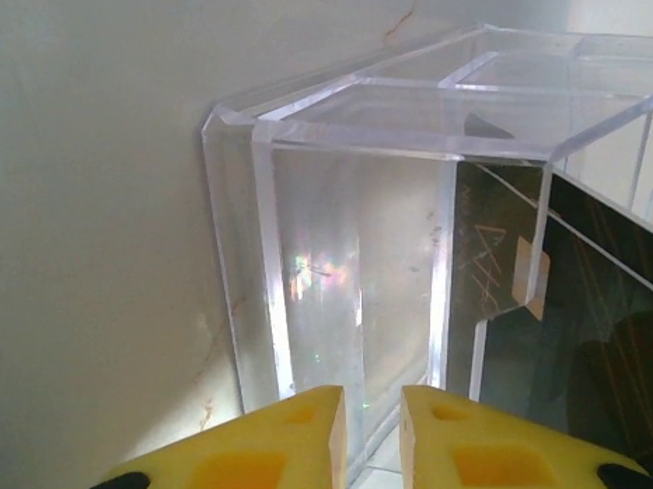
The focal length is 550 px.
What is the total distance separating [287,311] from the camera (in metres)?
0.11

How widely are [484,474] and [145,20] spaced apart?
7.2cm

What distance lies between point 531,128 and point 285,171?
4.1cm

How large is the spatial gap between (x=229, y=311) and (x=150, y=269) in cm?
2.0

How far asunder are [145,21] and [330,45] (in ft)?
0.12

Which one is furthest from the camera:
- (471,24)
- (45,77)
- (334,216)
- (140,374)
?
(471,24)

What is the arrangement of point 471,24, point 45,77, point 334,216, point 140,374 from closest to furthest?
point 45,77
point 140,374
point 334,216
point 471,24

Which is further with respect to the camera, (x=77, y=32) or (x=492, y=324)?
(x=492, y=324)

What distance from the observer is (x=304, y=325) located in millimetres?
114

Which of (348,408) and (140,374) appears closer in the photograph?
(140,374)

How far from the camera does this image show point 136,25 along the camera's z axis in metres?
0.07

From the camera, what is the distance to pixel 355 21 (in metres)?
0.10

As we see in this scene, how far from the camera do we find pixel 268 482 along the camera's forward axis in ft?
0.23

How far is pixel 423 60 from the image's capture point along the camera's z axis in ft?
0.37

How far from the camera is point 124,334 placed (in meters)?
0.08

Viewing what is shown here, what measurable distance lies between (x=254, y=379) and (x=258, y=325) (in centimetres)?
1.1

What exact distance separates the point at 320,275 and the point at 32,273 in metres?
0.06

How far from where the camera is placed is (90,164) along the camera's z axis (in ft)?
0.23

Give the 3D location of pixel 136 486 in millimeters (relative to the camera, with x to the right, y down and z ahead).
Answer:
(-21, 27, 64)

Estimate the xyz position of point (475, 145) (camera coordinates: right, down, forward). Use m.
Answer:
(0.020, -0.013, 0.071)

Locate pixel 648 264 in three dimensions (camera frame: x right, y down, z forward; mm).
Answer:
(38, 2, 62)

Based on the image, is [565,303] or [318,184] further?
[318,184]

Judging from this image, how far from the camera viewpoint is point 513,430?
0.236ft
